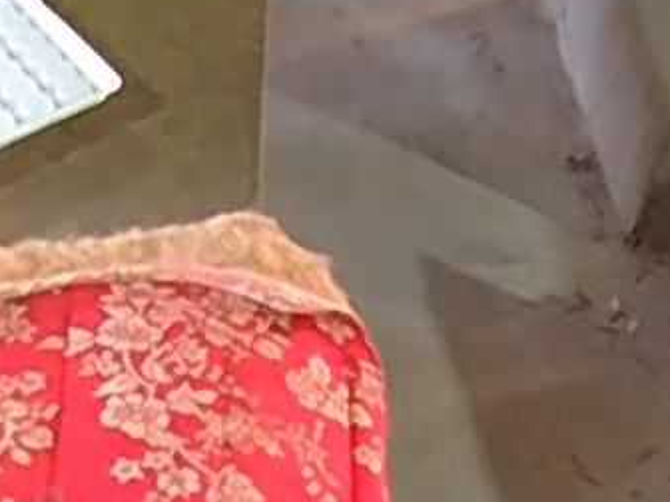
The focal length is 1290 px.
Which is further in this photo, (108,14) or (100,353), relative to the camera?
(108,14)

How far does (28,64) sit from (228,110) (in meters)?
0.077

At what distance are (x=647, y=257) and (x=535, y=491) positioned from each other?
1.039 feet

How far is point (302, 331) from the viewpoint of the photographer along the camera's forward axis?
422 millimetres

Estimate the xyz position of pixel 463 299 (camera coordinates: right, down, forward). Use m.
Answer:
(0.133, 0.050, 1.339)

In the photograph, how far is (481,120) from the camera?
5.060 feet

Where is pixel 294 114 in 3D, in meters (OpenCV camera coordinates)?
(-0.048, -0.159, 1.491)

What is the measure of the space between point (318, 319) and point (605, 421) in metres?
0.875

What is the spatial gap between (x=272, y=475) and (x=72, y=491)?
0.059 meters

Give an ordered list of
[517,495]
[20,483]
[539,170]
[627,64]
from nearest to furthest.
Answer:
[20,483] → [517,495] → [627,64] → [539,170]

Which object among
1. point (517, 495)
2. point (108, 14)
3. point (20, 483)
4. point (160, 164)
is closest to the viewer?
point (20, 483)

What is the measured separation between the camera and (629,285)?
1.366 meters

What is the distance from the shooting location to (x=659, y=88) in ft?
4.292

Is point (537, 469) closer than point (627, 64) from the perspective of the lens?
Yes

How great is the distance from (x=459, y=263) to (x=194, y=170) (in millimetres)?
920

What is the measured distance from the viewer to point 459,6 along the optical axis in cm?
168.3

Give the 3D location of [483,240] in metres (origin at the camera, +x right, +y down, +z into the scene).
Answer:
(0.160, -0.012, 1.387)

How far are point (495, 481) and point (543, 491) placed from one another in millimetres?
45

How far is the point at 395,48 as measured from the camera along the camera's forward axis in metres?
1.603

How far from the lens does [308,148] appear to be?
4.864 feet

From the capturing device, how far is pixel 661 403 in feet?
4.172

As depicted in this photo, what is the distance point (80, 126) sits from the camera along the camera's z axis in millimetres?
482

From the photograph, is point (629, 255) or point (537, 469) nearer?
point (537, 469)
